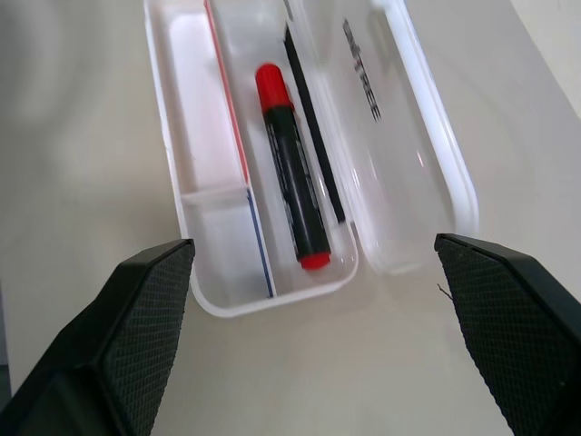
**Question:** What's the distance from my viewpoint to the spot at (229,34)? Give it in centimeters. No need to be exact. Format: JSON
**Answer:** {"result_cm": 23}

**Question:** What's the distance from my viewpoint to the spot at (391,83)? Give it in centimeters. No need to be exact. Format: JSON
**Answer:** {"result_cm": 13}

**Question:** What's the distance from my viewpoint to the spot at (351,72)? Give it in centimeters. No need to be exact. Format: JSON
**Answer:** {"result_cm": 17}

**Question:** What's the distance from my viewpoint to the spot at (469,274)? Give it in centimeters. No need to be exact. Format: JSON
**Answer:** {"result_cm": 9}

